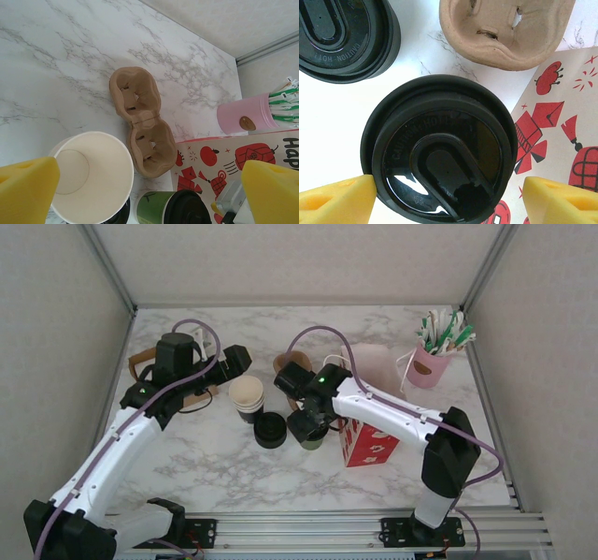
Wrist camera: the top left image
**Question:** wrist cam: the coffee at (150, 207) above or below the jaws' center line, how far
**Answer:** down: 22.7 cm

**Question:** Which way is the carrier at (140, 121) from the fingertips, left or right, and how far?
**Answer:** left: 2.1 cm

